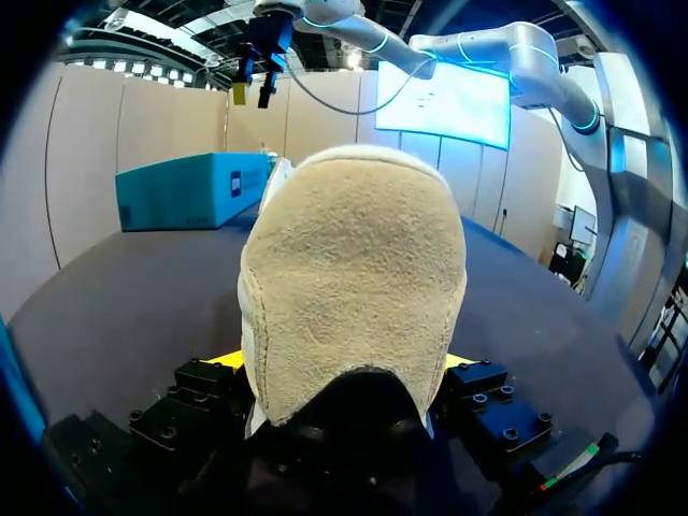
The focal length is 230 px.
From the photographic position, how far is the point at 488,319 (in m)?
0.187

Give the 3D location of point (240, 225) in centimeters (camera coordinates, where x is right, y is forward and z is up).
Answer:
(-19.2, 39.4, 7.2)

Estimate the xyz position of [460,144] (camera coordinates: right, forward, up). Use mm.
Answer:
(1130, 1742, 1133)

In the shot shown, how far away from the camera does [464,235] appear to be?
0.449 m

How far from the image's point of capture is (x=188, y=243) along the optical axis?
0.302 m

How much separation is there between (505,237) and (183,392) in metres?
2.824

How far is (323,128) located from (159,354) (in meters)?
2.414

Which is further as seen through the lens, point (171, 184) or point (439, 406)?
point (171, 184)

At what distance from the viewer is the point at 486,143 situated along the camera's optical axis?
4.040 feet

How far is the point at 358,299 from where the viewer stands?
0.187 feet

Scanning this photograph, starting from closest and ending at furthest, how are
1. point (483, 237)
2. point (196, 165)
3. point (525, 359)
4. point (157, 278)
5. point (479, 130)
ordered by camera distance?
1. point (525, 359)
2. point (157, 278)
3. point (196, 165)
4. point (483, 237)
5. point (479, 130)

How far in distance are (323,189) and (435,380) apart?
6.7 centimetres

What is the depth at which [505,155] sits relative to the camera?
68.48 inches

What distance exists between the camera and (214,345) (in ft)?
0.453

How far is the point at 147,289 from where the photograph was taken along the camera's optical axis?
18.1 cm

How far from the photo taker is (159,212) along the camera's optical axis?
340 mm

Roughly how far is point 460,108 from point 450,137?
0.843ft

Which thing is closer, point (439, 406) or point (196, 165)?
point (439, 406)

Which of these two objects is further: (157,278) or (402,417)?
(157,278)

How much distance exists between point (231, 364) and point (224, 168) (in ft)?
1.322

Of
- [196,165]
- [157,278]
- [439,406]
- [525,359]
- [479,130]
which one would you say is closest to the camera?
[439,406]

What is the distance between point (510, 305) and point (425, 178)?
0.245 meters

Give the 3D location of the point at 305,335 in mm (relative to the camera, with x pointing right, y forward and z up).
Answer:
(-10, 57, -19)
